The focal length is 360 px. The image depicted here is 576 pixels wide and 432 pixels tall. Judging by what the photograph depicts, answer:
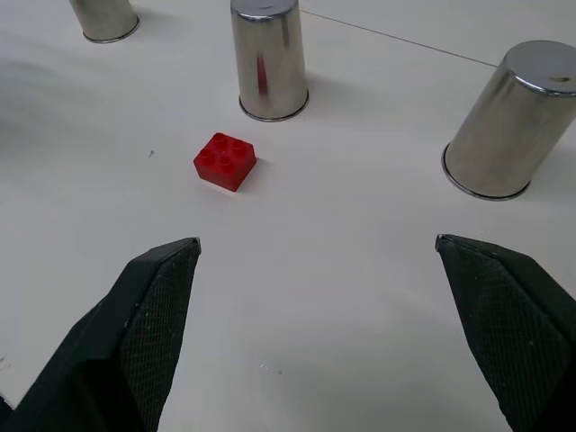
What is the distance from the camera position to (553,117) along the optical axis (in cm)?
19.0

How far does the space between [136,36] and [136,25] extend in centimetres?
2.1

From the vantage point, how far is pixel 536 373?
0.209 ft

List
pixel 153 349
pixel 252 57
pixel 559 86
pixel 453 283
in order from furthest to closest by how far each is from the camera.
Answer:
1. pixel 252 57
2. pixel 559 86
3. pixel 453 283
4. pixel 153 349

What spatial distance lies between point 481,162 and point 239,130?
174 mm

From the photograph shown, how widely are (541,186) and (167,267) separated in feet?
0.866

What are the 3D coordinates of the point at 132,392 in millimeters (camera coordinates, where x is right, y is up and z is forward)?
(-26, -31, 61)

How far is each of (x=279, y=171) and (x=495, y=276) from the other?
195 millimetres

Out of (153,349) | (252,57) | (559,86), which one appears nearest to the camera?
(153,349)

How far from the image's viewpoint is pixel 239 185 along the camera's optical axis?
253 mm

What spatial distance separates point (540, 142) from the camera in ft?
0.670

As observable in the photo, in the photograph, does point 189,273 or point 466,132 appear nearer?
point 189,273

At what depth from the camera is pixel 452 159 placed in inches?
9.77

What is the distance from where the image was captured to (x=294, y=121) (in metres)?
0.284

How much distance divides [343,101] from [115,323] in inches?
10.70

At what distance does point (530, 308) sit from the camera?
0.065 metres

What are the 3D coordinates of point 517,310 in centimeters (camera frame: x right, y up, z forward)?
(4.6, -1.9, 6.8)

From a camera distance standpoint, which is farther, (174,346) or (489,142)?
(489,142)

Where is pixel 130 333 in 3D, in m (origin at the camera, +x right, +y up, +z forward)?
(-0.026, -0.020, 0.060)

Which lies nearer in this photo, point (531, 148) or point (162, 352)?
point (162, 352)

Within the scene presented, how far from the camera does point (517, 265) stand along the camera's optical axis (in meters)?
0.074

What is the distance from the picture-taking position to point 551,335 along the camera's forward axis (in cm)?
6.1

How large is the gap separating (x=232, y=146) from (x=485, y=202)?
17.7 centimetres
